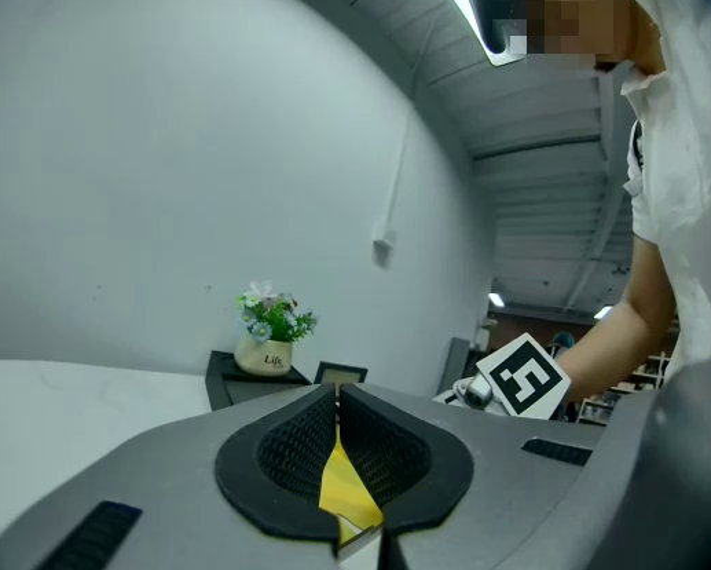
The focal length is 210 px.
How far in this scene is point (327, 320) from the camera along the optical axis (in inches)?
26.46

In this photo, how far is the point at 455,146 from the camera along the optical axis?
1328 mm

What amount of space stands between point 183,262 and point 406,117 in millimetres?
1161

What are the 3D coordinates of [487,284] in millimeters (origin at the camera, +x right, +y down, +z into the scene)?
(1375, -4, 2016)

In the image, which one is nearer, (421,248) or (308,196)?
(308,196)

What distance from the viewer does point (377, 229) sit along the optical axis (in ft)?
2.559

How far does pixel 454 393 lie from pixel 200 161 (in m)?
0.654

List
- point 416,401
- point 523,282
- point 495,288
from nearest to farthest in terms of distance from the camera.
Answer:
point 416,401, point 523,282, point 495,288

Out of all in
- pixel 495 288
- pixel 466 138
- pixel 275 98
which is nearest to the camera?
pixel 275 98

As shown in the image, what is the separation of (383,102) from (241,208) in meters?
0.830

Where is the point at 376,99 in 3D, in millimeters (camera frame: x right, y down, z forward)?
(110, -816, 743)

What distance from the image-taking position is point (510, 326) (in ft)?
14.088

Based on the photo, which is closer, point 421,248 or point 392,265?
point 392,265

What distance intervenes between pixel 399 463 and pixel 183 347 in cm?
53.0

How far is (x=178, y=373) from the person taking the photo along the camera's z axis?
0.368 meters

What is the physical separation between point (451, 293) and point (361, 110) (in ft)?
3.825

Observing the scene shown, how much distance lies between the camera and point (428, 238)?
1066 millimetres

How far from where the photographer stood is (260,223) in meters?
0.493

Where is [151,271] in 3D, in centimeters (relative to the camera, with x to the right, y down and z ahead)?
(-43.5, -2.7, 32.9)

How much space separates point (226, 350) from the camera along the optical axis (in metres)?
0.454

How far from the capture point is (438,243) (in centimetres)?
114.7

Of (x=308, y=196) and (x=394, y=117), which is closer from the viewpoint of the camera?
(x=308, y=196)

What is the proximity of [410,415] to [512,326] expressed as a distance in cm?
563.1
